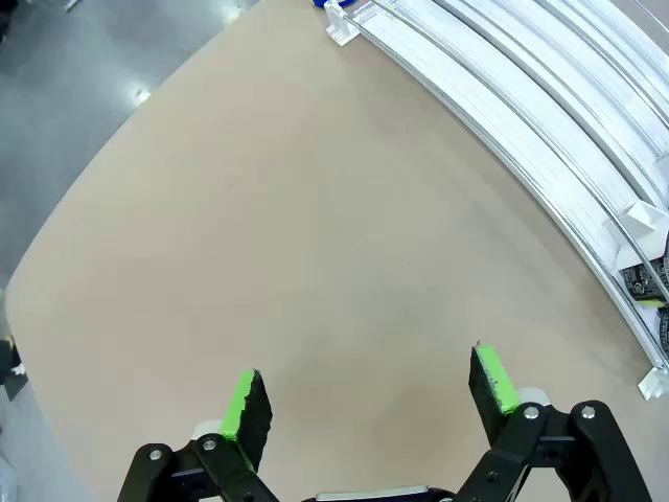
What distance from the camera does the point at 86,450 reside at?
0.951 ft

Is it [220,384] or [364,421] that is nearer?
[364,421]

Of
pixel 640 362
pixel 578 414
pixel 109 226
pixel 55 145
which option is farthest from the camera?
pixel 55 145

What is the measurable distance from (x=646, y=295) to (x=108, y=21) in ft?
7.721

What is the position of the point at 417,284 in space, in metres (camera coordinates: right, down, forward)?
(0.050, 0.011, 0.246)

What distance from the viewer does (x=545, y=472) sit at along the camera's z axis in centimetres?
21.6

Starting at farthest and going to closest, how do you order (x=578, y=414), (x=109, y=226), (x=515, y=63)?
(x=109, y=226), (x=515, y=63), (x=578, y=414)

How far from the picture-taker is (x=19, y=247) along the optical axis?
4.186 feet

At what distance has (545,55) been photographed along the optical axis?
0.235m

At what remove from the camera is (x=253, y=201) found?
27.4 cm

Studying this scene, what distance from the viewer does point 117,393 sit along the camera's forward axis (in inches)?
11.25

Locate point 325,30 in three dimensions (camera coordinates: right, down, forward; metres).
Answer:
(-0.013, -0.201, 0.277)

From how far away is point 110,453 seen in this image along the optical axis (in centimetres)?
28.4

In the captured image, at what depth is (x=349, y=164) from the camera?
26.2 cm

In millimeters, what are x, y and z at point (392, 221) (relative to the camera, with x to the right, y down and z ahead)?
(35, -32, 253)

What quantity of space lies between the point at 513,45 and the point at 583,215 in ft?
0.475

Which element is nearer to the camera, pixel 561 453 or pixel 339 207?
pixel 561 453

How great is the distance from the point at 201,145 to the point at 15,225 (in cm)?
178.2

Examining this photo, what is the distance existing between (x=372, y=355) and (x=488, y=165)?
153mm

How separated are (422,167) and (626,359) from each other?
0.672ft

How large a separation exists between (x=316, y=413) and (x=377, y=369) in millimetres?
54

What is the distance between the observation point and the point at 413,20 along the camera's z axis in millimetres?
258
